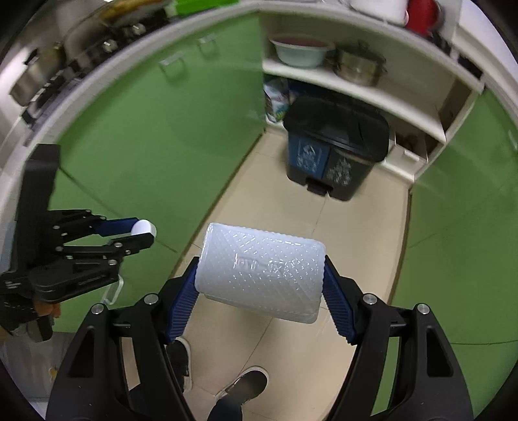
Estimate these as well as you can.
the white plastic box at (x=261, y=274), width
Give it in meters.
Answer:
Edge to edge, the white plastic box at (x=261, y=274) spans 0.044m.
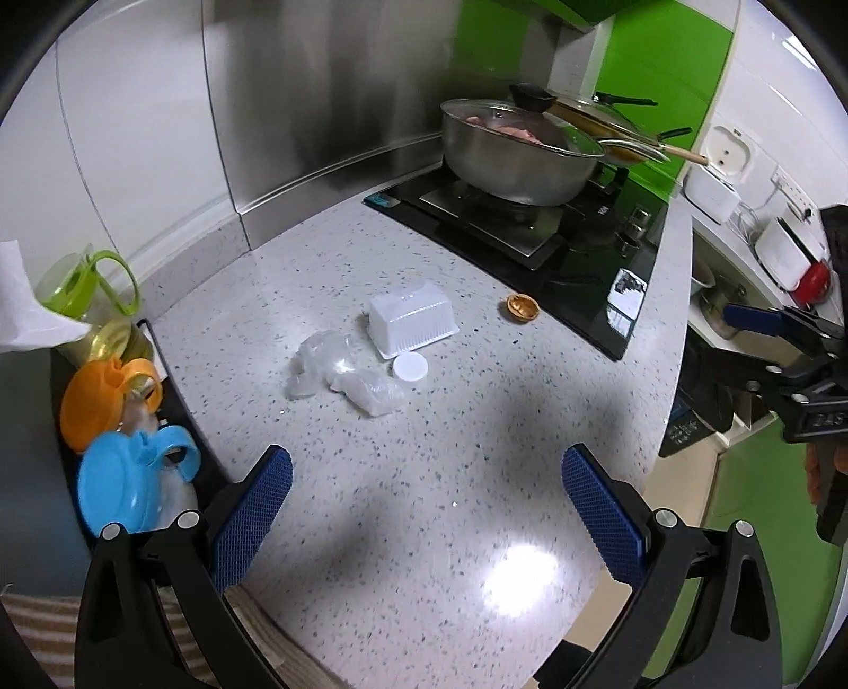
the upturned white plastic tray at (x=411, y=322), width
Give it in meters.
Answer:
Edge to edge, the upturned white plastic tray at (x=411, y=322) spans 0.055m.
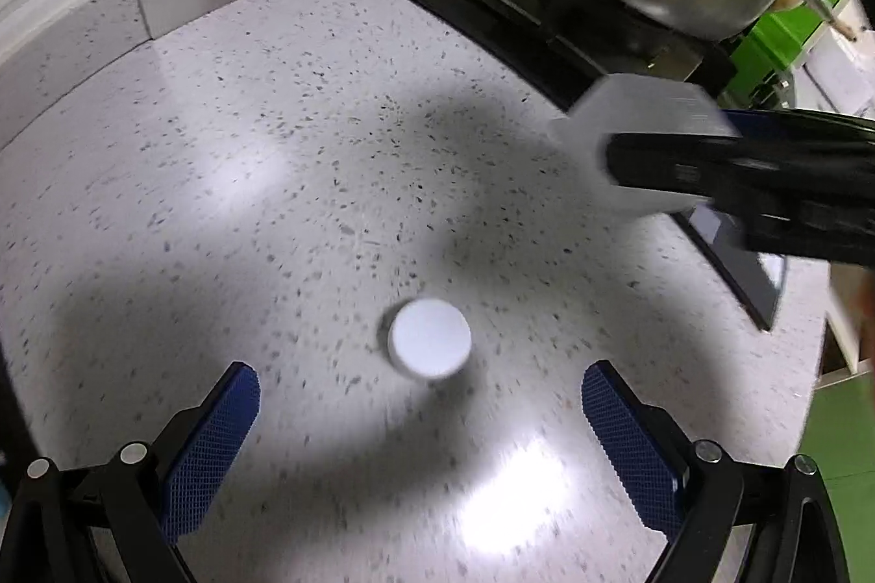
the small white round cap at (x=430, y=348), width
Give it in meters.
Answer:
Edge to edge, the small white round cap at (x=430, y=348) spans 0.033m.
